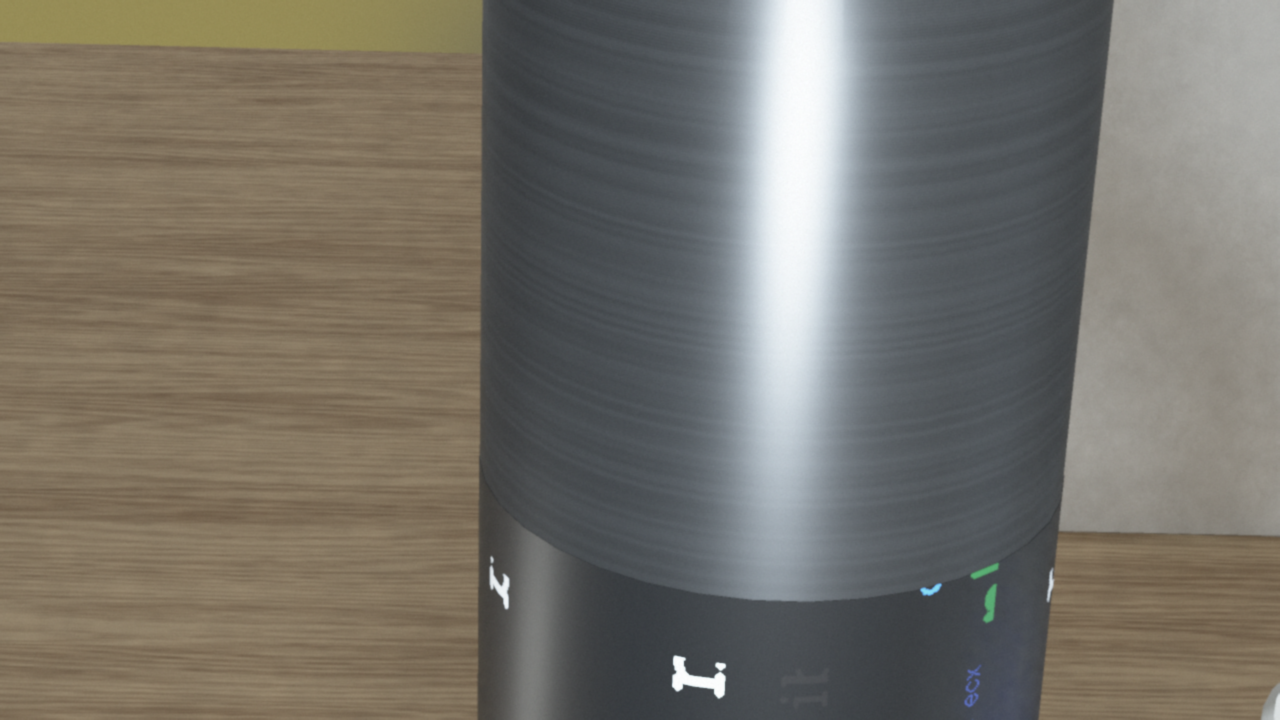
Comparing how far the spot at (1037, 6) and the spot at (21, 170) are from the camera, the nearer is the spot at (1037, 6).
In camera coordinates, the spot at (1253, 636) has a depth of 3.43 m.
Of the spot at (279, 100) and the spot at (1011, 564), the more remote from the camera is the spot at (279, 100).
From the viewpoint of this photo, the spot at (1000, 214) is 0.37 m away.
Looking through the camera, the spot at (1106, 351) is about 3.55 m away.
